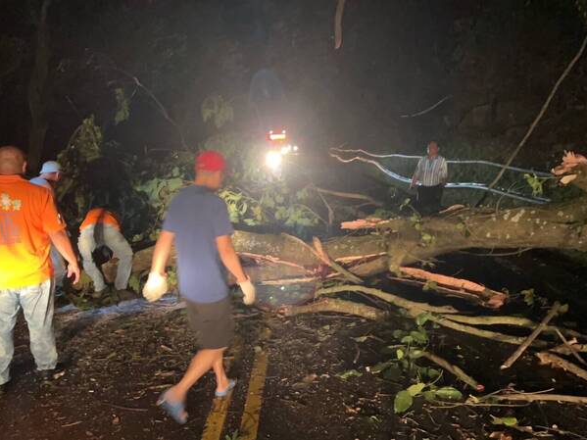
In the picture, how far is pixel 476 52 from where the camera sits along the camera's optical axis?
13.9 metres

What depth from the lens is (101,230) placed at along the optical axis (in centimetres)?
538

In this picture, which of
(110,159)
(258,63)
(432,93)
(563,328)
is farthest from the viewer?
(258,63)

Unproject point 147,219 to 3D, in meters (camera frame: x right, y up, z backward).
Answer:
(-2.26, 0.02, -6.98)

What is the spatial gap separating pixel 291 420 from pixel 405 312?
6.87ft

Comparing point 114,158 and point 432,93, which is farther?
point 432,93

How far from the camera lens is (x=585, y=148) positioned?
9.23 m

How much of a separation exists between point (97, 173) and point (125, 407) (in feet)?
14.6

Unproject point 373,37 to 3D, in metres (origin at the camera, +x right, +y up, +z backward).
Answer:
(3.25, 7.38, -18.56)

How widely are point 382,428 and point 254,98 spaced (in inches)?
610

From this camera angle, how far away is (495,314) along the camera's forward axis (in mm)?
5125

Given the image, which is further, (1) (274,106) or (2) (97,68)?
(1) (274,106)

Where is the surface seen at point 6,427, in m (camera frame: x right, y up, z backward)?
(-2.03, -1.47, -3.17)

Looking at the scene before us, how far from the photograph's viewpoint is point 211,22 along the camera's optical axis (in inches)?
604

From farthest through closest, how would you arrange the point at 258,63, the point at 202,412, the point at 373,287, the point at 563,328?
the point at 258,63 > the point at 373,287 > the point at 563,328 > the point at 202,412

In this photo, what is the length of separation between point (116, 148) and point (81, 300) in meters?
3.11

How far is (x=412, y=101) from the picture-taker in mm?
17174

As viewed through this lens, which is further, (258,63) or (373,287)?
(258,63)

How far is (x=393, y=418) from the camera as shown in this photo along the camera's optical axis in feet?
11.0

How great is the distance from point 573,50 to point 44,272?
12.2 metres

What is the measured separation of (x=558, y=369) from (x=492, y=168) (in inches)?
322

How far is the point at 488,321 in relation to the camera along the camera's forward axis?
15.0ft

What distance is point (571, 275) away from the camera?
689 centimetres
